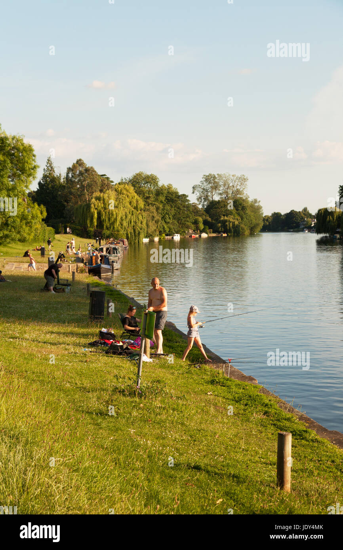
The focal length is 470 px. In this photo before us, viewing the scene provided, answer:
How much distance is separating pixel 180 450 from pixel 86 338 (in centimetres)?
795

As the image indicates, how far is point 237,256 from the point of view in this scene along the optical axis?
2697 inches

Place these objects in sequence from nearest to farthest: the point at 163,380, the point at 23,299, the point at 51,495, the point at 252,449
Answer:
the point at 51,495
the point at 252,449
the point at 163,380
the point at 23,299

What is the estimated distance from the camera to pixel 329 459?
7.85m

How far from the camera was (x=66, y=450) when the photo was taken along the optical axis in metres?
5.71

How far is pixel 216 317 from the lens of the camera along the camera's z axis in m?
24.6

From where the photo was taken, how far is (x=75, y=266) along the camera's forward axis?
39375 millimetres

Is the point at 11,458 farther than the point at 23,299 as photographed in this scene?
No

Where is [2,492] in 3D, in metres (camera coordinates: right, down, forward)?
(-1.58, 2.04, 4.40)

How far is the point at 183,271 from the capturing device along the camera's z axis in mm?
48750

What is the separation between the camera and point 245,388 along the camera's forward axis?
11578 mm

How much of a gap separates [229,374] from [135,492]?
25.9 ft

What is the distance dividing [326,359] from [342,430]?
21.5 feet

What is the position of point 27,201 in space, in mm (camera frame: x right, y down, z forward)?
(-11704, -5973, 38125)

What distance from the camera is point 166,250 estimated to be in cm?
7862

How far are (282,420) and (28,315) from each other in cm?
1079

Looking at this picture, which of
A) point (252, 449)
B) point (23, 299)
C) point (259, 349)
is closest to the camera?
point (252, 449)

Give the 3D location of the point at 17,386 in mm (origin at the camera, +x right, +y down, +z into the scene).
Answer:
(-2670, 1930, 8117)

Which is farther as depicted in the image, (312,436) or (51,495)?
(312,436)

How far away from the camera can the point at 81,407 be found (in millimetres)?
8094

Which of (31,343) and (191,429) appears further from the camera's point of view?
(31,343)

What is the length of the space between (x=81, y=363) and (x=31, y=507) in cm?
698

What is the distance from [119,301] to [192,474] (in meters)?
19.3
